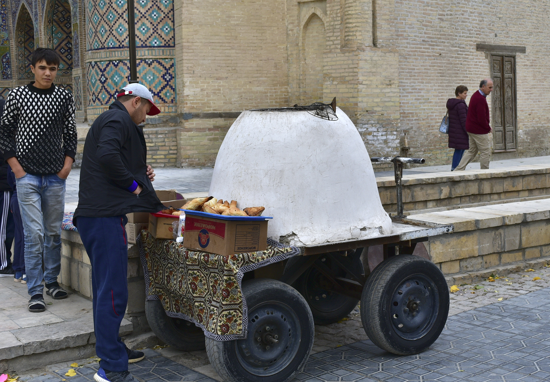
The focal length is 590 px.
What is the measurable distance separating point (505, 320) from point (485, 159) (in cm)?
676

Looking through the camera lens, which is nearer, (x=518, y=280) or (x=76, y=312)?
(x=76, y=312)

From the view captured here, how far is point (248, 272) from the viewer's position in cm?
407

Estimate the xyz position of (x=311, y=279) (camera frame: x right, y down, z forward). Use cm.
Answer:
(31, 75, 500)

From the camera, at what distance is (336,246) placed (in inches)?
154

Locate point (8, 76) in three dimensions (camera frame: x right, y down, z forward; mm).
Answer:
(-9430, -4055, 20812)

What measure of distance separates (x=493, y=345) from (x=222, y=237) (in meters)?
2.26

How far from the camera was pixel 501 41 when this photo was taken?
16719 millimetres

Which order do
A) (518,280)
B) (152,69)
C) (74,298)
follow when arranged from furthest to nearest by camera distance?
(152,69)
(518,280)
(74,298)

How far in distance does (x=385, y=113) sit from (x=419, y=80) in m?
1.64

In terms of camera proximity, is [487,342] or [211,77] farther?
[211,77]

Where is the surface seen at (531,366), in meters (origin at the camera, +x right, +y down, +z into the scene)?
(1.71, 1.17, 3.93)

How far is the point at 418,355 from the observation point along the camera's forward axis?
4258 mm

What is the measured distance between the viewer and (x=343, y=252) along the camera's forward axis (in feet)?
15.2

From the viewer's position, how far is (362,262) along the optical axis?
225 inches

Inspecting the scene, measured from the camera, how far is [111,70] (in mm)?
13781

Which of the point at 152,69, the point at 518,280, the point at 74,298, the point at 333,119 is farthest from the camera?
the point at 152,69

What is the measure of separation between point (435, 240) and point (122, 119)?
3.61 metres

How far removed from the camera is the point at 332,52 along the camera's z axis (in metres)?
13.7

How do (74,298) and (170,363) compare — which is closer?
(170,363)

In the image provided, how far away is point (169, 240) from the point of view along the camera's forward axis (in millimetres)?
4086

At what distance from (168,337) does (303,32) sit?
11.3 metres

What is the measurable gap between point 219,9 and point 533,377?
11.6 metres
